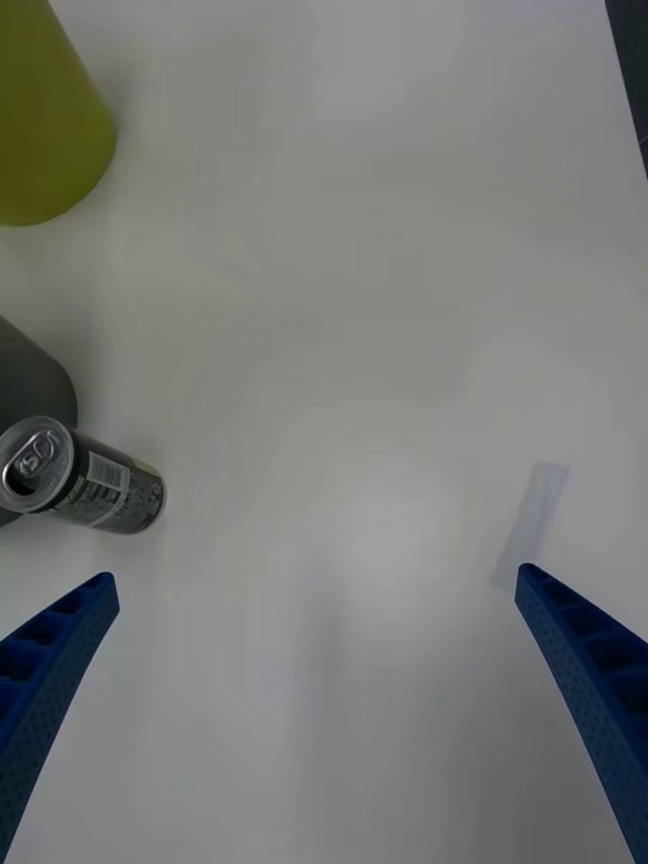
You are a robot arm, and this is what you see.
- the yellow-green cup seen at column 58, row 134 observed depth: 42.8 centimeters
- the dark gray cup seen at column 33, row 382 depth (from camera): 36.3 centimeters
